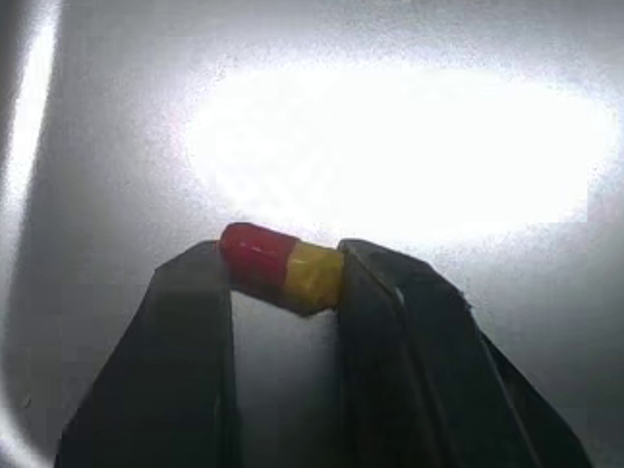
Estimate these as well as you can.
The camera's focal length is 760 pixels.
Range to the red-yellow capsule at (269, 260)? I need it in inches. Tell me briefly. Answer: The range from the camera to the red-yellow capsule at (269, 260) is 3.7 in.
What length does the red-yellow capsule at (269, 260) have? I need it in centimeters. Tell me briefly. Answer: Along its longest axis, the red-yellow capsule at (269, 260) measures 1.5 cm.
